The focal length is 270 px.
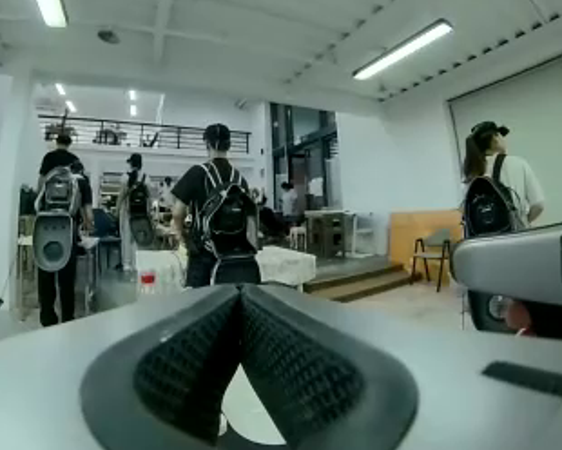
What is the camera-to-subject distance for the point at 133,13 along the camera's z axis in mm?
1777

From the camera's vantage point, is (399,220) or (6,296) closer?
(6,296)

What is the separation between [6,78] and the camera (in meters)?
1.99

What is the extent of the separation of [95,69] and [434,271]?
544.5 centimetres

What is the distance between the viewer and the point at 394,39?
2.62 m

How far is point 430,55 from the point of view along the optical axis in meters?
3.03

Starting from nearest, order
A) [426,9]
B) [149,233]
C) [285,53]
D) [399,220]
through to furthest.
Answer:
[426,9], [285,53], [149,233], [399,220]

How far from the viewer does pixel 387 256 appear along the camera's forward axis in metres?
5.00

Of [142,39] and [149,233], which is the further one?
[149,233]

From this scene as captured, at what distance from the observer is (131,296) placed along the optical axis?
307.4 cm

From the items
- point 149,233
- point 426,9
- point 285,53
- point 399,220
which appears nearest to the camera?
point 426,9

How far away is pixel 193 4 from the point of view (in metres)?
1.82

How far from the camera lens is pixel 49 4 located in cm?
111.8

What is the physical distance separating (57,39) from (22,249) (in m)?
2.48

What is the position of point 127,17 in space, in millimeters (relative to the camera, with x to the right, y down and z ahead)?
(-1415, -1898, 1816)

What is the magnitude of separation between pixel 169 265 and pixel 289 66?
2832mm

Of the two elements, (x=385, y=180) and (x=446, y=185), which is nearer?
(x=446, y=185)

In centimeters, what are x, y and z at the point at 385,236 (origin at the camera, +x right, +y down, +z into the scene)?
(189.3, 25.5, 505.4)

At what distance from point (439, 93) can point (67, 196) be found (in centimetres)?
518.6

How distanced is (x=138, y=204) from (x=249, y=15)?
2.80 m

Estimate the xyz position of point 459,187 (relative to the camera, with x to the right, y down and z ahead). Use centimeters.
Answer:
(274.1, -44.6, 393.5)

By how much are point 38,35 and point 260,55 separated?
2.58m

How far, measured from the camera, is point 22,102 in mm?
2024
